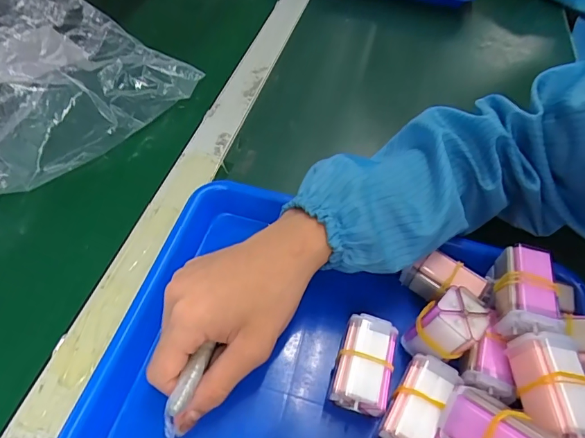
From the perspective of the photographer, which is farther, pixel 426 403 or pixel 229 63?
pixel 229 63

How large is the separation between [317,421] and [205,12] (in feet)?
2.639

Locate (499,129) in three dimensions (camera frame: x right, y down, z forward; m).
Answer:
(0.160, -0.070, 0.325)

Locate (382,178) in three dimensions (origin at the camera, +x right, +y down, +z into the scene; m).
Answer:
(0.067, -0.030, 0.311)

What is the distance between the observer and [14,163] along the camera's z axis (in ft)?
1.255

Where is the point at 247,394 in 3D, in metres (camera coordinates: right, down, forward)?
(-0.031, 0.121, 0.290)

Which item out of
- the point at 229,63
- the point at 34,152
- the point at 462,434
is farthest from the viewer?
the point at 229,63

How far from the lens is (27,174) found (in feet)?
1.288

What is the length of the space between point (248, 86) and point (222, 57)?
19.19 inches

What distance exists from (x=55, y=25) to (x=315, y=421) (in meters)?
0.603

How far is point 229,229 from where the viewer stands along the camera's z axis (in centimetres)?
37.9

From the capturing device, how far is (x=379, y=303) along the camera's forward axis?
34.6cm

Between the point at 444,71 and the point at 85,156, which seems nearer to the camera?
the point at 85,156

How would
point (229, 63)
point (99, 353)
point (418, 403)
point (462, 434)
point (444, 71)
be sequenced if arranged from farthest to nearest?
point (229, 63) → point (444, 71) → point (99, 353) → point (418, 403) → point (462, 434)

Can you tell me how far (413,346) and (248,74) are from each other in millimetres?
375

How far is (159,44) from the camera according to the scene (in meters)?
0.957

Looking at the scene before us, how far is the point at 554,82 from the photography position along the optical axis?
34.0 cm

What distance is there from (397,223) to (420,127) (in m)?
0.108

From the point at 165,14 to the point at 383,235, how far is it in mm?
797

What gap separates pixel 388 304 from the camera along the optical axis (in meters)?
0.344

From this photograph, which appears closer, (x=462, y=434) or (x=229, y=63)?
(x=462, y=434)

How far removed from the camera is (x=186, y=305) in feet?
0.820

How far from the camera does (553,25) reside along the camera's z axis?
0.694 metres
